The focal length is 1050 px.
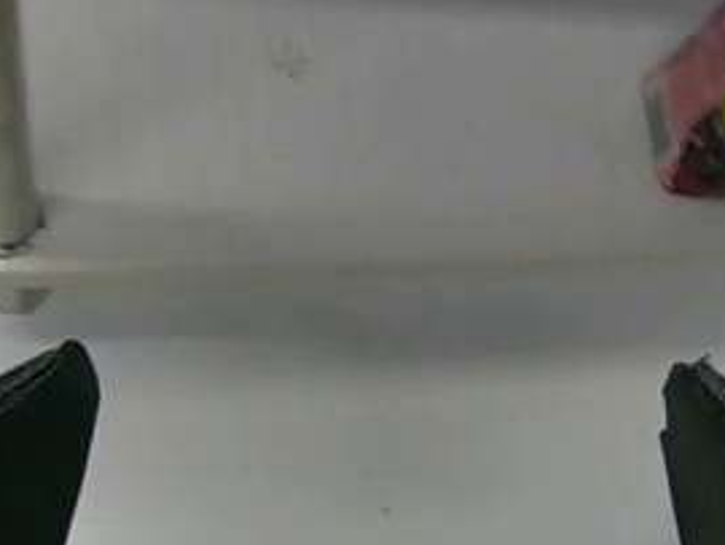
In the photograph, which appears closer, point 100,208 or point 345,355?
point 100,208

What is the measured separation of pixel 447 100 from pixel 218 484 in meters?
0.184

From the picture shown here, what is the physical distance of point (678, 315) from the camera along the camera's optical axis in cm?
50.7

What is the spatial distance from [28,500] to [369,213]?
11.60 inches

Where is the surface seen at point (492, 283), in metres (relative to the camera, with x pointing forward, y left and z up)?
(0.490, -0.061, -0.005)

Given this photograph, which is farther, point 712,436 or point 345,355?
point 345,355

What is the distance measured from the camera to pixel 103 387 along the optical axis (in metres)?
0.433

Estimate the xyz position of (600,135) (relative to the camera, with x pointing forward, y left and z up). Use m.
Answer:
(0.455, -0.104, 0.060)

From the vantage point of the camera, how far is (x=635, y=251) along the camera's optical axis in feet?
1.436

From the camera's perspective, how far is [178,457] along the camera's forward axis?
429 millimetres

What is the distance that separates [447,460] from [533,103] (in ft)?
0.522

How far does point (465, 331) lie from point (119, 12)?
0.664ft

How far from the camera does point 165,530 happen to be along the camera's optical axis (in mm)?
418

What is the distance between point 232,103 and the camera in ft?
1.378

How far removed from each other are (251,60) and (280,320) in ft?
0.367

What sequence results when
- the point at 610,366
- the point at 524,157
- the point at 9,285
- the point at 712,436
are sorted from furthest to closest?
1. the point at 610,366
2. the point at 524,157
3. the point at 9,285
4. the point at 712,436

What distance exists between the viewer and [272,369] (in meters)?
0.451

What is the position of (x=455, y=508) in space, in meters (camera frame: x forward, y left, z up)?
(0.447, -0.040, -0.100)

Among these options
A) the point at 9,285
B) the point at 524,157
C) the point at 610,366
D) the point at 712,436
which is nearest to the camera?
the point at 712,436

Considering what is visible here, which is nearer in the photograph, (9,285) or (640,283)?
(9,285)

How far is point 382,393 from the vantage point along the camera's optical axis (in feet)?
1.503

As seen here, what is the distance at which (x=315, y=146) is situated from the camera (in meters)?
0.422

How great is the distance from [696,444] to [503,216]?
0.301 metres
